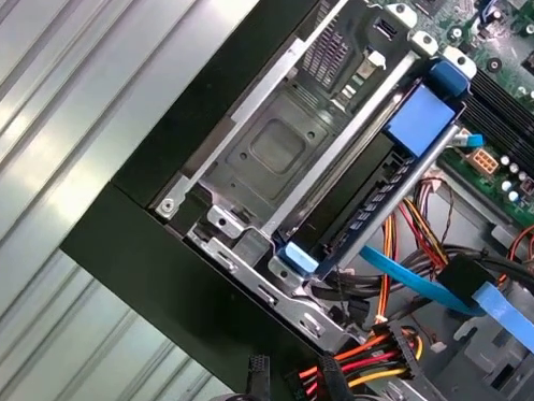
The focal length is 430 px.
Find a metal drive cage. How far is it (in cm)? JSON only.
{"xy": [277, 152], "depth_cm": 34.7}
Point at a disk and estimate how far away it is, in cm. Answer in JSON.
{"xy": [351, 214], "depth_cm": 19.6}
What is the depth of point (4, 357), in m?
0.351
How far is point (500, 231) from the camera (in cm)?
34.0
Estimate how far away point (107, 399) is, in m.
0.352
